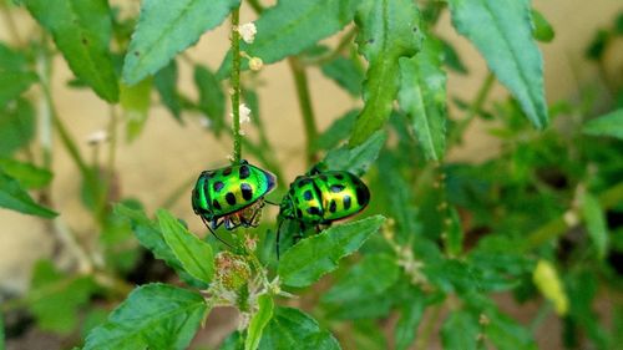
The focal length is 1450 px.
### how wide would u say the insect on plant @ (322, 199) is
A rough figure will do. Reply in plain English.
Width-wise, the insect on plant @ (322, 199) comes in at 1 cm.

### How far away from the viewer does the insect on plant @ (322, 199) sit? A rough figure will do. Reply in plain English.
The insect on plant @ (322, 199) appears at a camera distance of 22 cm.

